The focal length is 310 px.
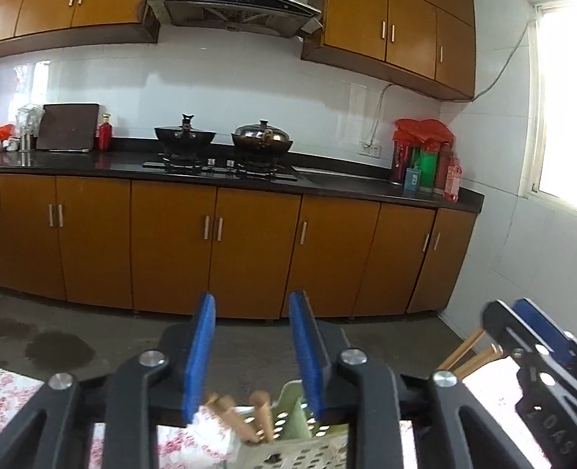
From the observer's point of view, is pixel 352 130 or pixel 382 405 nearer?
pixel 382 405

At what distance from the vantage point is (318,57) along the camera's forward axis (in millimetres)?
1566

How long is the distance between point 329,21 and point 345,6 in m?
0.147

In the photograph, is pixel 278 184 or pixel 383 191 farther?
pixel 383 191

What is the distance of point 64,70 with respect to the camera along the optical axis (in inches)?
52.16

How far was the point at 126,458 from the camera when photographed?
1.66 inches

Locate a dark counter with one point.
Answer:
(354, 181)

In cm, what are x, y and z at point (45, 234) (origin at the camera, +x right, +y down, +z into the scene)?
(-113.2, 0.9, 111.7)

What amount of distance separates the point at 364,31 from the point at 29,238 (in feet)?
6.613

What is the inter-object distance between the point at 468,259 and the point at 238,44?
1.916m

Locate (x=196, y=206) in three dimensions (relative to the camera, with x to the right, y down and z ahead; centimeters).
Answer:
(-38.6, -11.9, 126.0)

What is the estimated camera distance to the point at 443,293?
5.850 feet

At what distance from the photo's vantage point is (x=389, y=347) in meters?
1.526

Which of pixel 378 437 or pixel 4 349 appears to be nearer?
pixel 378 437

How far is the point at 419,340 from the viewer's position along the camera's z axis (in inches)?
63.79

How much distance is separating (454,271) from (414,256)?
387mm

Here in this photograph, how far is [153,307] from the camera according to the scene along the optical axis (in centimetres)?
137.5

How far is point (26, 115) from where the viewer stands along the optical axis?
1259mm
